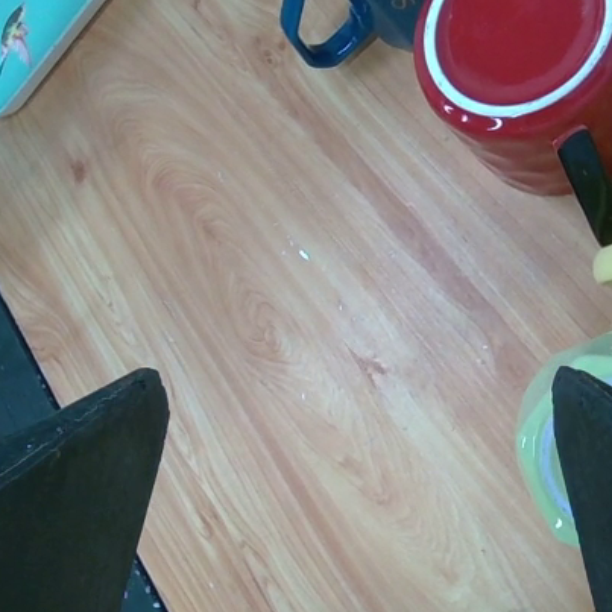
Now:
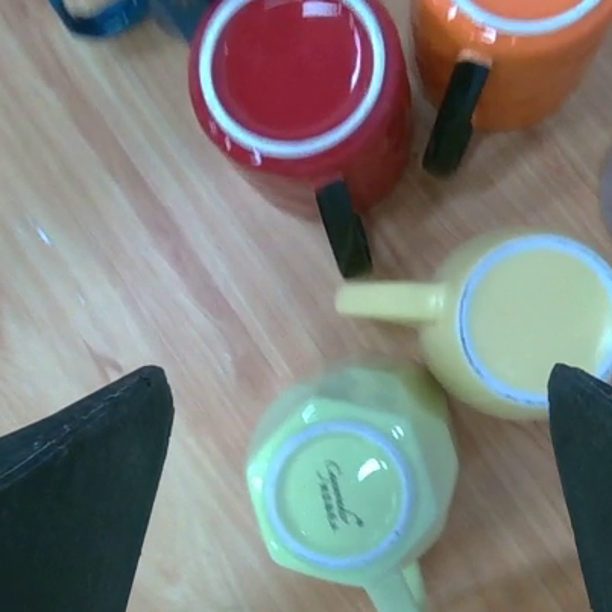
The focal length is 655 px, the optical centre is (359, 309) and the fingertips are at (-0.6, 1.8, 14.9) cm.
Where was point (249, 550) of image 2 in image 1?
[526, 546]
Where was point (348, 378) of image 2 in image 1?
[610, 337]
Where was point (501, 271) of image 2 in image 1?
out of view
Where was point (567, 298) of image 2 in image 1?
out of view
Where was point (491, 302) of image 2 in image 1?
out of view
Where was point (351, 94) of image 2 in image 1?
[582, 35]
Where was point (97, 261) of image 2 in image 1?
[352, 269]
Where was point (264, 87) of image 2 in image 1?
[490, 49]
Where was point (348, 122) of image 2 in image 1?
[583, 65]
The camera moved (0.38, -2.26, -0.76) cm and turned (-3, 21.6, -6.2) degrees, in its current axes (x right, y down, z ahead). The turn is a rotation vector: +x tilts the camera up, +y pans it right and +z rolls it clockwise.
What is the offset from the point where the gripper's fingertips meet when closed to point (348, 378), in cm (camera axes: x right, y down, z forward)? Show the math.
In image 1: (610, 337)
Lens distortion: small
Without the rotation = (610, 337) rotated by (3, -21.6, 6.2) degrees = (350, 314)
Parallax in y = 314 - 378 = -64 px
Pixels from centre = 314 - 309 = 5 px
Depth = (focal length * move down - pixels from centre * move ahead) / parallax = (655 * (-2.26) - 5 * (-0.76)) / (-64) = (-1480.3 - (-3.8)) / (-64) = -1476.5 / (-64) = 23.1 cm
Right of the camera = (x - centre x) * depth / focal length = (348 - 359) * 23.1 / 655 = -0.4 cm
Down from the camera = (y - centre y) * depth / focal length = (378 - 309) * 23.1 / 655 = 2.4 cm
Offset = (right, down, depth) - fingertips = (-0.4, 2.4, 23.1) - (-0.6, 1.8, 14.9) = (0.2, 0.6, 8.2) cm
Would closing now pinch that exact spot? no
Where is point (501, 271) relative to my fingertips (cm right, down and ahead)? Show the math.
In image 1: out of view, so can't triangulate
Depth by eye: about 21.4 cm
Right of the camera = (x - centre x) * depth / focal length = (501 - 359) * 21.4 / 655 = 4.6 cm
Down from the camera = (y - centre y) * depth / focal length = (271 - 309) * 21.4 / 655 = -1.2 cm
Offset = (right, down, depth) - fingertips = (4.6, -1.2, 21.4) - (-0.6, 1.8, 14.9) = (5.2, -3.0, 6.5) cm
Would closing now pinch that exact spot? no
